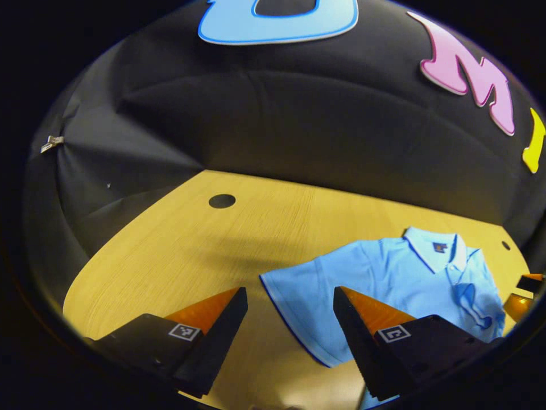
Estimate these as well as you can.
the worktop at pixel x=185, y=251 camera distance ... 22.1 cm
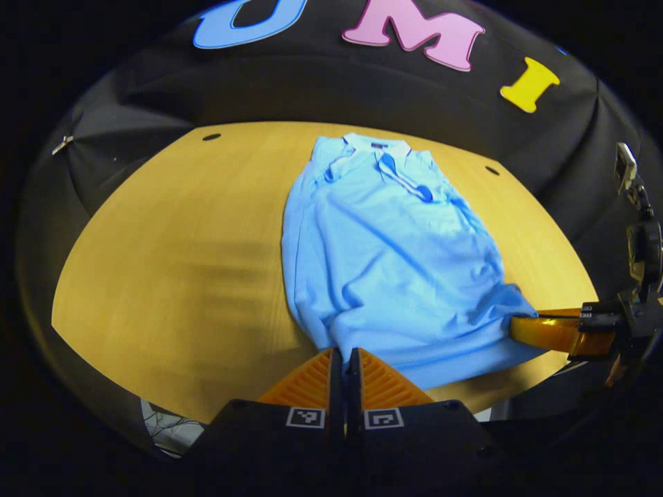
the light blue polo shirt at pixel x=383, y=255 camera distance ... 24.4 cm
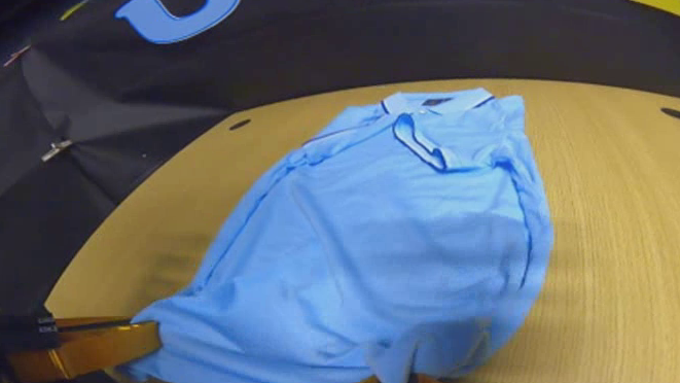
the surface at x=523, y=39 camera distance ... 50.0 cm
